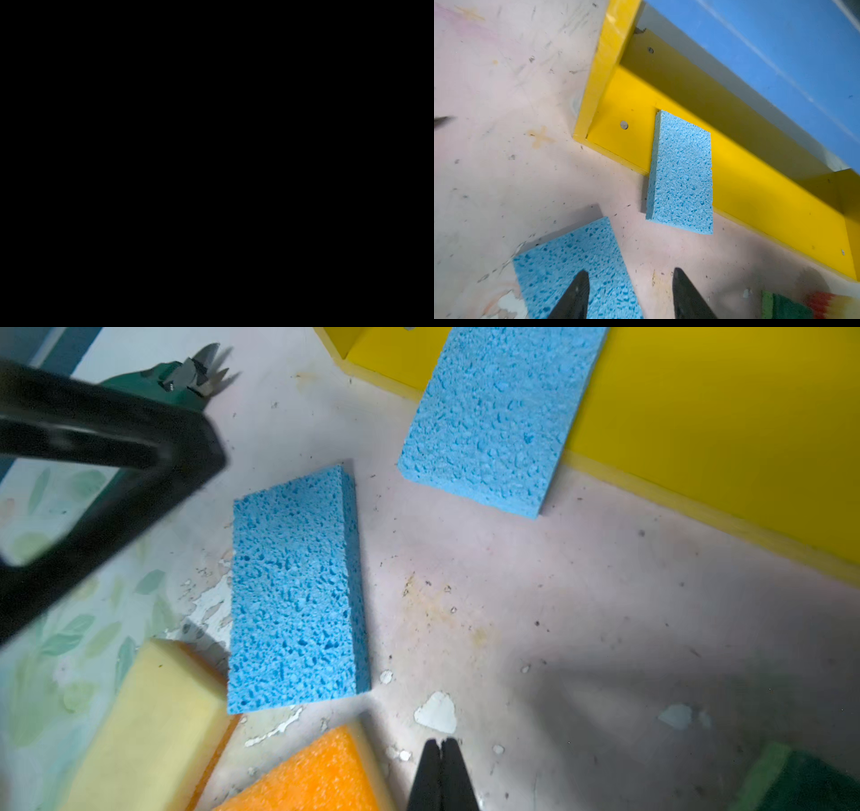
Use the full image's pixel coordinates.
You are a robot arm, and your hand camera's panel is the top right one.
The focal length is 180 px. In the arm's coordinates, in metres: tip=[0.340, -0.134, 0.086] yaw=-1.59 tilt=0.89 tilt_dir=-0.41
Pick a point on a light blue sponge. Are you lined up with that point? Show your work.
Light blue sponge: at (559, 261)
Where the gripper would land if it went straight down: (594, 264)
Gap right in the image ≈ -0.027 m
Gap up in the image ≈ 0.002 m
Image right, in the arm's axes = (cos(yaw), sin(yaw)) = (cos(-1.59), sin(-1.59)) = (-0.019, -1.000)
Image up, in the arm's axes = (-sin(yaw), cos(yaw)) = (1.000, -0.019)
Move = gap right × image right + gap up × image up = -0.027 × (-0.019, -1.000) + 0.002 × (1.000, -0.019) = (0.003, 0.027) m
Target = tip + move = (0.340, -0.134) + (0.003, 0.027) = (0.343, -0.107) m
Distance to move = √(0.003² + 0.027²) = 0.027 m
Lined up (within 0.02 m)? 0.027 ≥ 0.02, so no
